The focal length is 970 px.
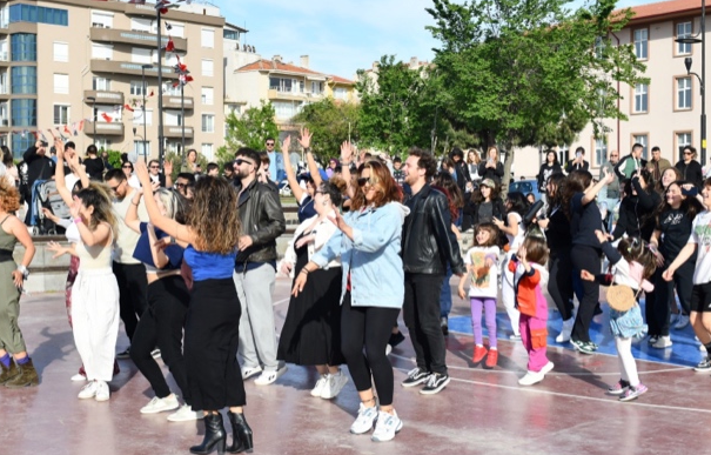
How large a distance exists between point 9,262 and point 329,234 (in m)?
2.78

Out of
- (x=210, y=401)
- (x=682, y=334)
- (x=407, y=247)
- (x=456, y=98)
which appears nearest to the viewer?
(x=210, y=401)

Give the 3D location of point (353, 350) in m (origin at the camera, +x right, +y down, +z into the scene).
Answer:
(-0.02, 0.84, 6.68)

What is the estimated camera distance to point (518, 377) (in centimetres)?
901

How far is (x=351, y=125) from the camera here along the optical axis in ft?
250

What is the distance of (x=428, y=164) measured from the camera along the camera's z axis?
768cm

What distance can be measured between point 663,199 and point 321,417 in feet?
15.4

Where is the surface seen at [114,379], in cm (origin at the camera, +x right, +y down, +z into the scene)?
(-219, 138, 874)

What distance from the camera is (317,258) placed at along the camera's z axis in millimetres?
7557

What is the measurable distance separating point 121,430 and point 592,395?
3.88 metres

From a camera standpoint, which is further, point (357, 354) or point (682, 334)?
point (682, 334)

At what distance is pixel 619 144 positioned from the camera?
63365 mm

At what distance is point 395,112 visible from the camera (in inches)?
2098

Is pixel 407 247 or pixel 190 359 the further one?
pixel 407 247

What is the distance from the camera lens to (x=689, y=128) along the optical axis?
5976 cm

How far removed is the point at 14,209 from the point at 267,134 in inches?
2821

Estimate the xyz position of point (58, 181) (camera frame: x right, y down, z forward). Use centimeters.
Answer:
(-258, -40, 827)

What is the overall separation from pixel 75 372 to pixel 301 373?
214 cm

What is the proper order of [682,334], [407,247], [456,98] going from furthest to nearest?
[456,98] > [682,334] > [407,247]

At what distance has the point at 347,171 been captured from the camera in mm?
8142

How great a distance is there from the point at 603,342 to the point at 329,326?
4318 mm

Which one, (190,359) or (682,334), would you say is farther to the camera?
(682,334)

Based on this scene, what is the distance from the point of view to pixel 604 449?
6.57m
